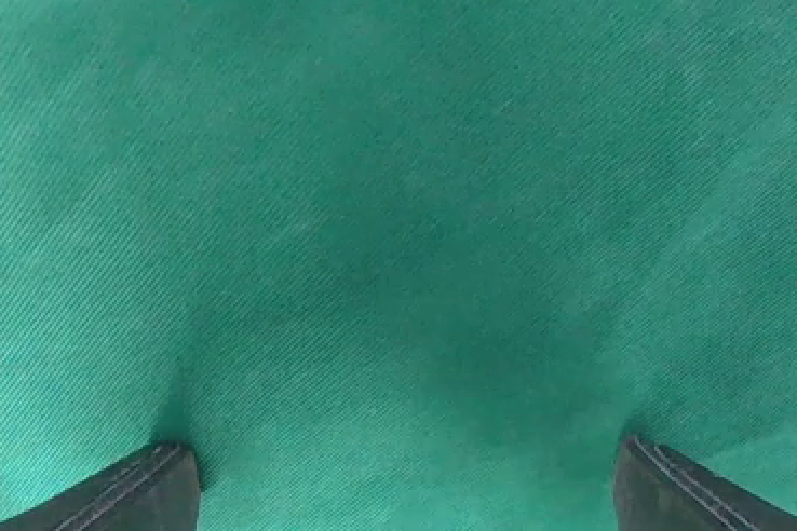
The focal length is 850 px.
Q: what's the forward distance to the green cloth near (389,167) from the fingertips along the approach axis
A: About 0.013 metres
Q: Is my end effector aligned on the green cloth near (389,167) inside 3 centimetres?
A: No
